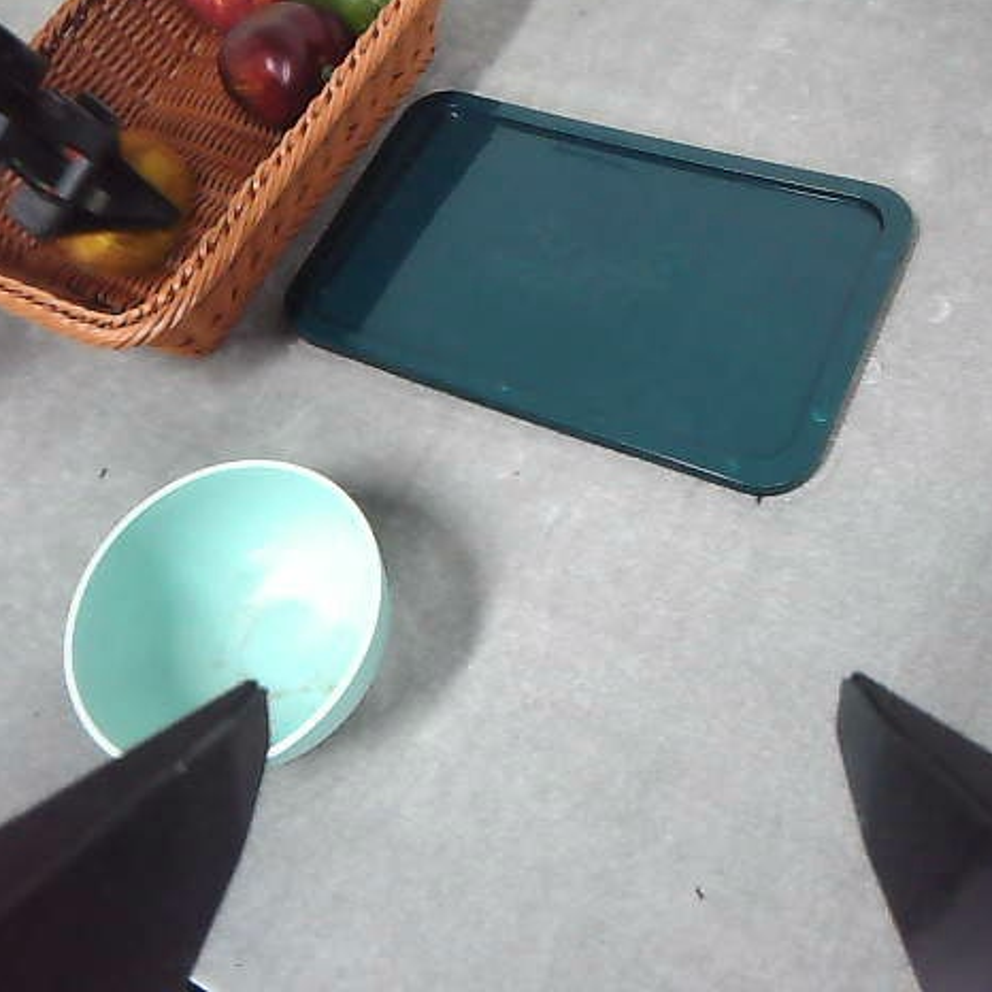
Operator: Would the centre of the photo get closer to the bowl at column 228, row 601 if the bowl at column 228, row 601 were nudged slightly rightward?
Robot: Yes
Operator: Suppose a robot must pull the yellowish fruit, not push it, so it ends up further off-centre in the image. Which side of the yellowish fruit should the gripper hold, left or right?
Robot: Left
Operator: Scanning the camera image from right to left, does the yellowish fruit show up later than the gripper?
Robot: Yes
